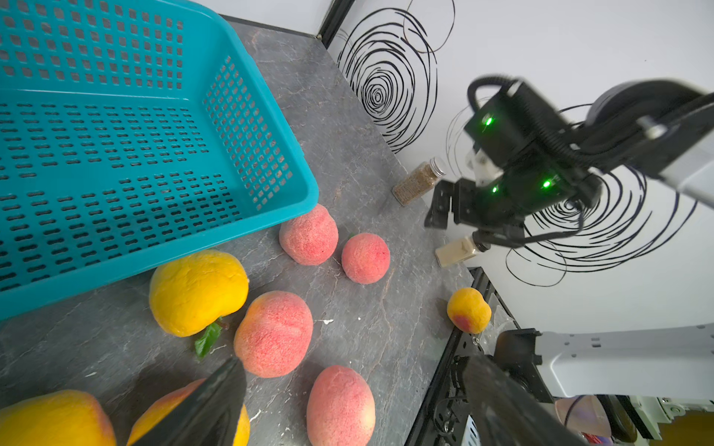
To place the basket at (152, 161) at the pink round toy peach at (308, 233), the robot would have to move it horizontally to the right in the image.
The vertical direction in the picture that takes the pink round toy peach at (308, 233) to the pink-red round toy peach at (273, 335) is down.
Left/right direction to push the basket at (152, 161) to the pink-red round toy peach at (273, 335): right.
The vertical direction in the picture that takes the green leaf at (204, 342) to the basket at (152, 161) is up.
To come in line with the gripper, the green leaf has to travel across the image to the right.
